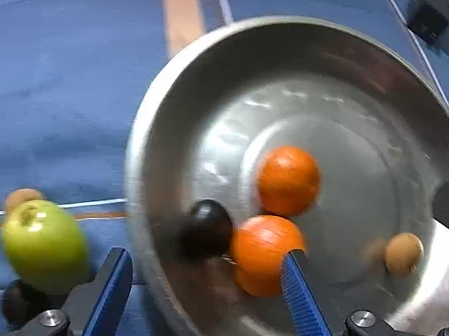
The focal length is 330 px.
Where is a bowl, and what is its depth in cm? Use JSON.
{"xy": [258, 85], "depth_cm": 20.9}
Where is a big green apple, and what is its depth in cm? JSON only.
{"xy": [45, 246], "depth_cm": 12.2}
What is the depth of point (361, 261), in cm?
17.9
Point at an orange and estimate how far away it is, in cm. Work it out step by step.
Pixel: (261, 244)
Edge pixels: (243, 289), (282, 218)
Size in the image = √((282 - 243)² + (289 - 218)²) = 81 px
Actual size ≈ 3.8 cm
Depth = focal length × actual size / size in the image = 330 × 3.8 / 81 = 15.5 cm
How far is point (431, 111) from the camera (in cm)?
19.7
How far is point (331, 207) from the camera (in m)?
0.189
